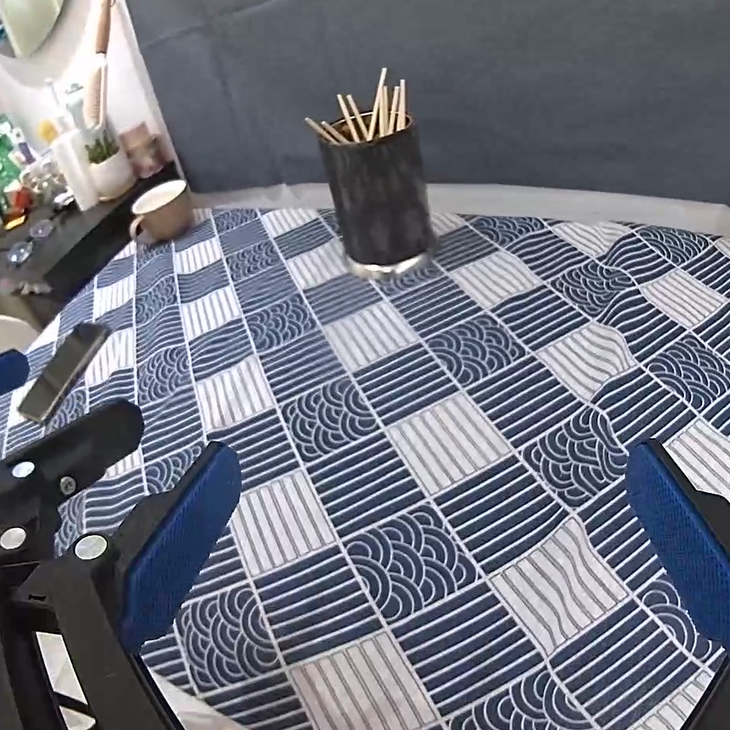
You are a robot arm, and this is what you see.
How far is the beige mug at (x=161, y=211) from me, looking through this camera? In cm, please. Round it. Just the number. 65
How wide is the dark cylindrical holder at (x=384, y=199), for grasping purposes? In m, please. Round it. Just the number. 0.10
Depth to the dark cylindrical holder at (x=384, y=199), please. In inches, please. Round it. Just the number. 19
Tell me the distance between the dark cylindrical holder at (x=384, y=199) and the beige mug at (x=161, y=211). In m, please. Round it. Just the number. 0.40
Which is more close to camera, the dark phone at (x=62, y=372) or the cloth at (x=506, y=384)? cloth
